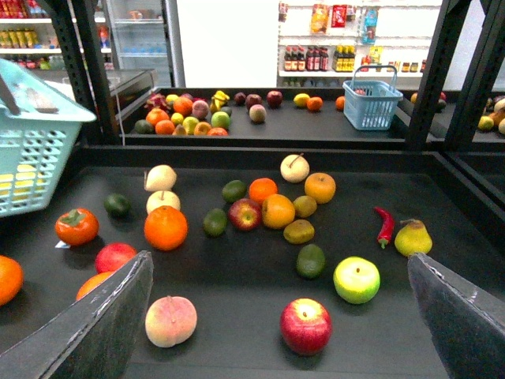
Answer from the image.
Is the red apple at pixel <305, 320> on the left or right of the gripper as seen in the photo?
right
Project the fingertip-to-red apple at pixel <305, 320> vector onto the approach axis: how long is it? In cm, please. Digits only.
24.9
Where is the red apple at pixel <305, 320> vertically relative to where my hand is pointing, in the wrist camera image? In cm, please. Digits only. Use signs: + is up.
-34.7
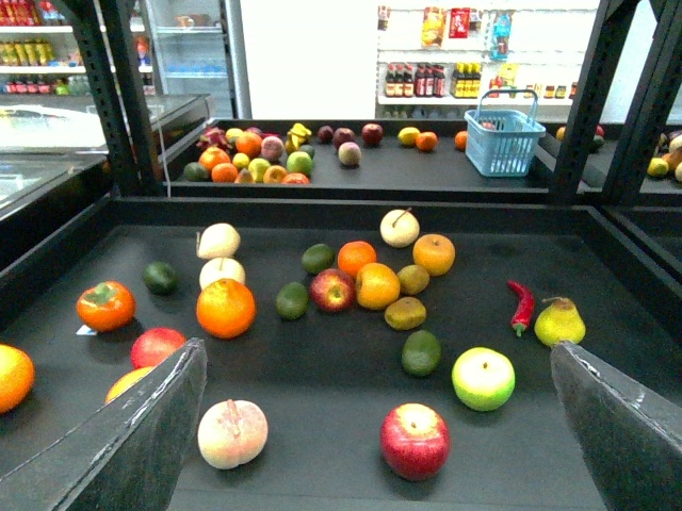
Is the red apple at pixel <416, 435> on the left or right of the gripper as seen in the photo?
right
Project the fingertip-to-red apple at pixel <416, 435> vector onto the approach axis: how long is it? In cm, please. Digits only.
24.4
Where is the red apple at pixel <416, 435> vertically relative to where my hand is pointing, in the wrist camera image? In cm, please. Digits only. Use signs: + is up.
-34.8
